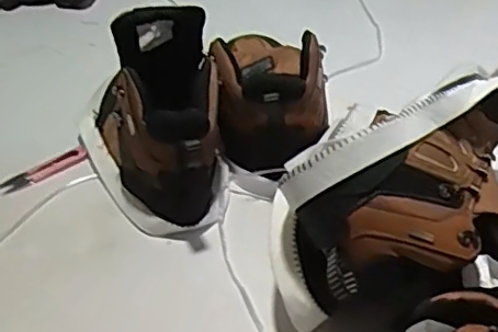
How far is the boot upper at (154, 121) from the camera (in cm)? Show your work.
Edge pixels: (136, 8), (164, 236)
Real span ≈ 23.7 cm
Apparent span = √((164 - 136)² + (236 - 8)²) = 230 px
Focal length ≈ 640 px
Depth = focal length × real span / apparent span = 640 × 23.7 / 230 = 65.9 cm
